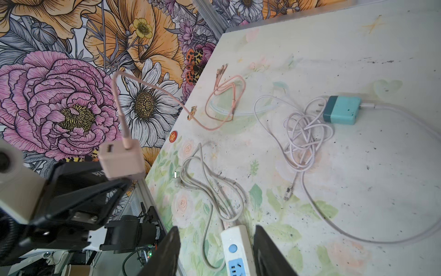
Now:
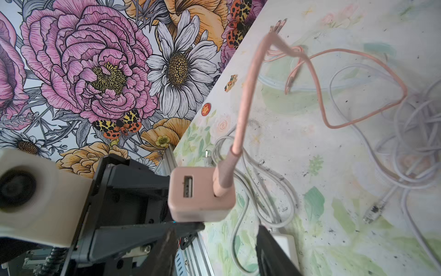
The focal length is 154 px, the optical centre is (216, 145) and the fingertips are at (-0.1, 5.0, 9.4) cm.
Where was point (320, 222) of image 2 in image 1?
[260, 209]
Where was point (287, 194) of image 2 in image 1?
[238, 194]
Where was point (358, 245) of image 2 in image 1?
[283, 218]
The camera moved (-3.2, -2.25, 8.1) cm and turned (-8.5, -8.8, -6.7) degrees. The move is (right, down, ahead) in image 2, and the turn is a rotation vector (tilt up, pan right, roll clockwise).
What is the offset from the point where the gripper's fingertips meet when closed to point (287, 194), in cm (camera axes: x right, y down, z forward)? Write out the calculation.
Same point in image 1: (238, 194)
Lens distortion: small
Without the rotation = (238, 194) rotated by (8.5, 8.8, 6.7) degrees = (257, 174)
Disparity in x = 257 − 287 = -30 px
Pixels from centre = 257 − 216 = 41 px
Depth = (focal length × move right − pixels from centre × move ahead) ÷ disparity = (154 × (-3.2) − 41 × 8.1) ÷ (-30) = (-492.8 − 332.1) ÷ (-30) = -824.9 ÷ (-30) = 27.5 cm
Right of the camera ≈ 12.8 cm
Down from the camera ≈ 8.1 cm
Offset = (right, down, depth) − fingertips = (12.8, 8.1, 27.5) − (-0.1, 5.0, 9.4) = (12.9, 3.1, 18.1) cm
Between the fingers? no
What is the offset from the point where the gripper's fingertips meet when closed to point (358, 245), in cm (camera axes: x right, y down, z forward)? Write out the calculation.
Same point in image 1: (283, 218)
Lens distortion: small
Without the rotation = (283, 218) rotated by (8.5, 8.8, 6.7) degrees = (300, 205)
Disparity in x = 300 − 358 = -58 px
Pixels from centre = 300 − 216 = 84 px
Depth = (focal length × move right − pixels from centre × move ahead) ÷ disparity = (154 × (-3.2) − 84 × 8.1) ÷ (-58) = (-492.8 − 680.4) ÷ (-58) = -1173.2 ÷ (-58) = 20.2 cm
Right of the camera ≈ 18.8 cm
Down from the camera ≈ 12.1 cm
Offset = (right, down, depth) − fingertips = (18.8, 12.1, 20.2) − (-0.1, 5.0, 9.4) = (18.9, 7.1, 10.8) cm
Between the fingers? no
